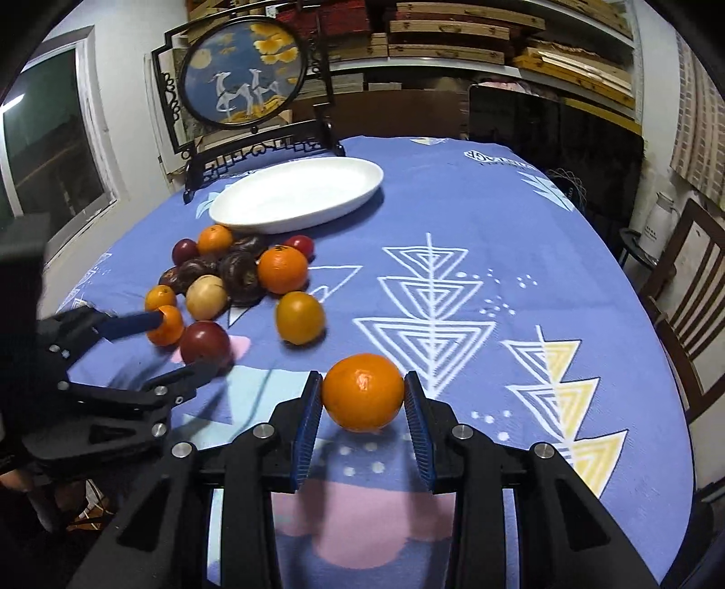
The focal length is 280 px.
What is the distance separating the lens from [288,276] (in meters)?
0.22

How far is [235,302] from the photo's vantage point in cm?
23.8

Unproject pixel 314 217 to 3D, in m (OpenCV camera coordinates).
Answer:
(-0.054, -0.097, 0.284)

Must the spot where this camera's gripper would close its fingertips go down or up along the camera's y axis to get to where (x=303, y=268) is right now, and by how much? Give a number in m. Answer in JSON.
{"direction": "up", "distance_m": 0.070}

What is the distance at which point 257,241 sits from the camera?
0.28m

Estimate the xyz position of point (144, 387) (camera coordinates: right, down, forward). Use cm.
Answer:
(-11.8, 4.2, 11.0)

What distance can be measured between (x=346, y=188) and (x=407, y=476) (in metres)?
0.38

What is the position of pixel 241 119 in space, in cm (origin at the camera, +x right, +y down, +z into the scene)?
(-28.7, -43.7, 49.1)

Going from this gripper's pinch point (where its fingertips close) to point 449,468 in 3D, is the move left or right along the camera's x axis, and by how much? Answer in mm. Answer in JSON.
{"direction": "right", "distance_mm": 21}

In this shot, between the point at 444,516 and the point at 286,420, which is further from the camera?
the point at 444,516

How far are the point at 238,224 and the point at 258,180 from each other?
0.659 ft

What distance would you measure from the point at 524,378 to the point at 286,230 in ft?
0.89

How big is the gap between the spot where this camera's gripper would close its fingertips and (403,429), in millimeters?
39

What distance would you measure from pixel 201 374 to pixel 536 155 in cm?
136.6

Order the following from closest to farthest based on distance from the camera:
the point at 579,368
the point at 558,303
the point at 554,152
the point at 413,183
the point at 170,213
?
the point at 579,368 < the point at 558,303 < the point at 413,183 < the point at 170,213 < the point at 554,152

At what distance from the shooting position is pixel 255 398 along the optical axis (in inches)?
6.54

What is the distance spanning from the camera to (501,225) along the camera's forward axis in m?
0.29

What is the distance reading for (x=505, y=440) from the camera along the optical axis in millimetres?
131

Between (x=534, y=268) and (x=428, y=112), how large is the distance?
1.17 metres

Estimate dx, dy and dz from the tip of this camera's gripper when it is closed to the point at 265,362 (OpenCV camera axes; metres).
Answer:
(-0.072, 0.002, 0.059)

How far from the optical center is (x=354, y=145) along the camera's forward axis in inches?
25.12

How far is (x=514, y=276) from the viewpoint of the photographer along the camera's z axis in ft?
0.75

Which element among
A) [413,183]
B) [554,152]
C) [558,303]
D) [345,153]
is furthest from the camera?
[554,152]

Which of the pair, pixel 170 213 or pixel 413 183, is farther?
pixel 170 213

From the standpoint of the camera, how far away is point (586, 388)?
0.459 feet

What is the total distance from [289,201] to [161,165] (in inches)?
55.71

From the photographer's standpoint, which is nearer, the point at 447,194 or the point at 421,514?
the point at 421,514
